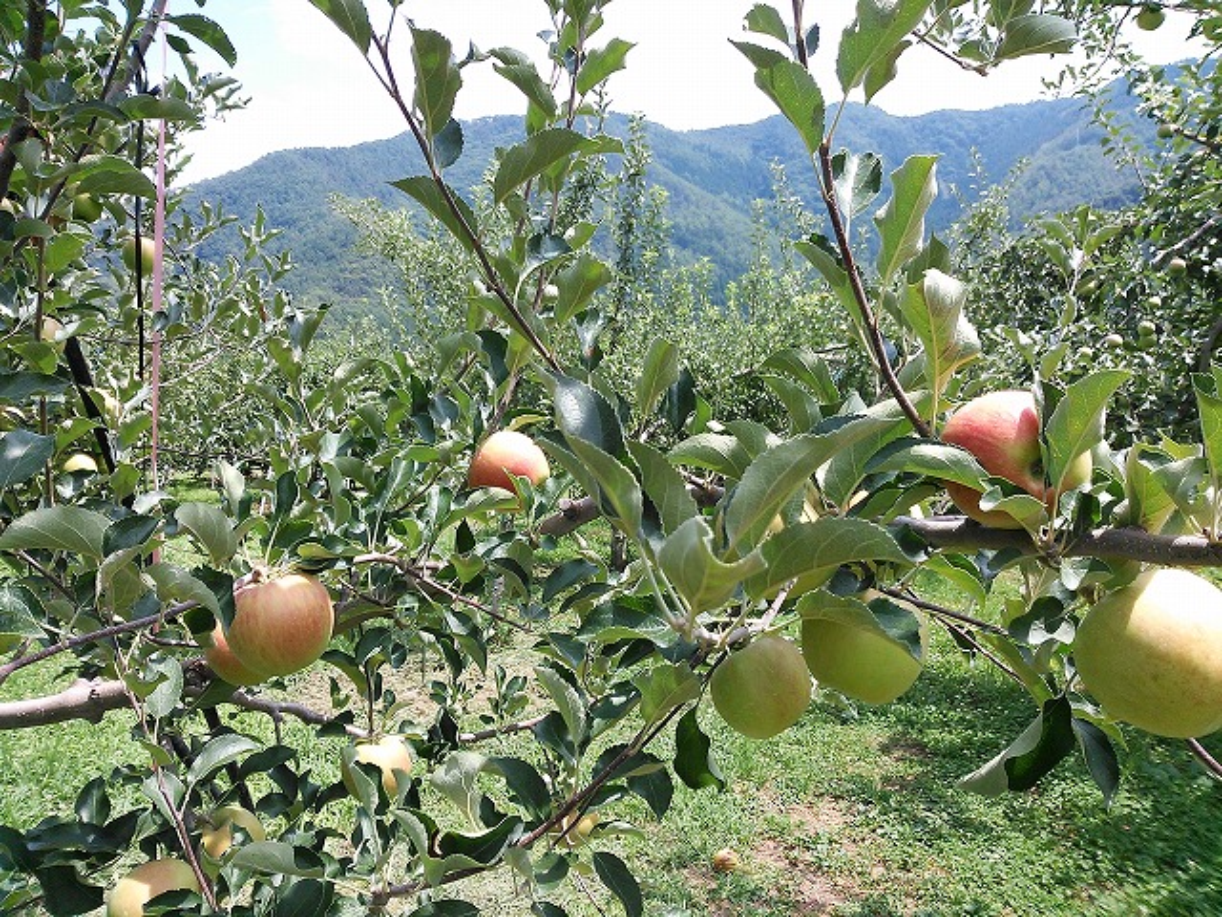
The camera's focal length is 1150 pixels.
Please determine how far apart pixel [862, 77] and the green leaf at [820, 553] are. I need it in m. 0.277 meters
The apple at [1005, 451] and pixel [860, 656]: distance? I need it in m. 0.159 meters
Looking at this photo, what's the depth of the apple at [1005, 451]? I need it in m. 0.728 meters
